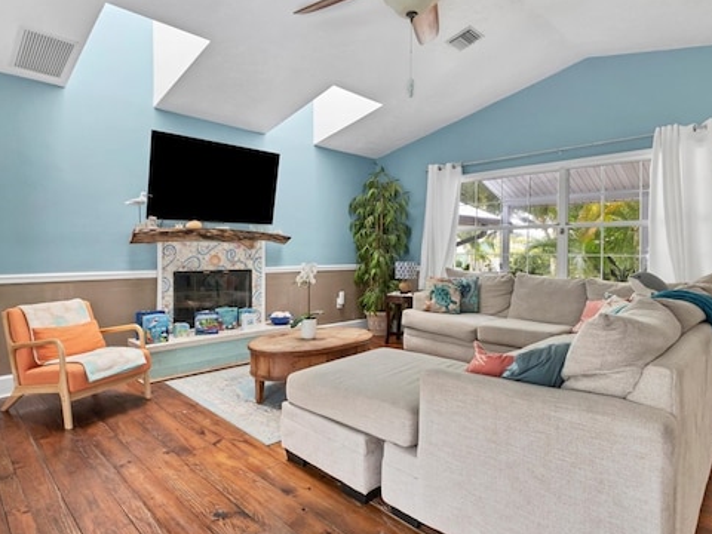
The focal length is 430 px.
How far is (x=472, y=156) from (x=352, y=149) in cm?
156

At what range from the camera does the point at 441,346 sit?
420cm

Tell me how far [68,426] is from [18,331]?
30.1 inches

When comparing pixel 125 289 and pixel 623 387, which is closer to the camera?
pixel 623 387

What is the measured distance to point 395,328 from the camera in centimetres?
584

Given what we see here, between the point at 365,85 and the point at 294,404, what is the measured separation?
3.34m

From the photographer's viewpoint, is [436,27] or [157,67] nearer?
[436,27]

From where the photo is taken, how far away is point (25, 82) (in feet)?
10.8

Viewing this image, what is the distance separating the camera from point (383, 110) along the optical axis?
492 cm

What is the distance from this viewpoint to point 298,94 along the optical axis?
4.20 meters

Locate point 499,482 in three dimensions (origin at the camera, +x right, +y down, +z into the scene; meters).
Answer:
(0.48, 0.73, 1.49)

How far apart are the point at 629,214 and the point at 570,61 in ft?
5.41

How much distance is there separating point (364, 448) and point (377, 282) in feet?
12.9

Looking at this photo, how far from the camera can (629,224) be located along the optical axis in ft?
14.4

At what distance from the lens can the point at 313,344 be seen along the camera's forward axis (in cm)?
319

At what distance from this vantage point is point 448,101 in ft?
16.2

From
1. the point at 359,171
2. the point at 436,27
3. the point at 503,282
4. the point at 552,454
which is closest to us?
the point at 552,454

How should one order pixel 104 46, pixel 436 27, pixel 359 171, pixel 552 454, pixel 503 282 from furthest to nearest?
1. pixel 359 171
2. pixel 503 282
3. pixel 104 46
4. pixel 436 27
5. pixel 552 454

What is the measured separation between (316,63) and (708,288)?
334 cm

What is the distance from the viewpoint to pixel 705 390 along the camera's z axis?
1879mm

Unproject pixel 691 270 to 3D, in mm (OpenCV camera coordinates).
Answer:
(2834, 30, 3830)

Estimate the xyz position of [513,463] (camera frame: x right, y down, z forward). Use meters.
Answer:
(0.52, 0.65, 1.46)

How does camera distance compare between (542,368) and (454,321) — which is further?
(454,321)
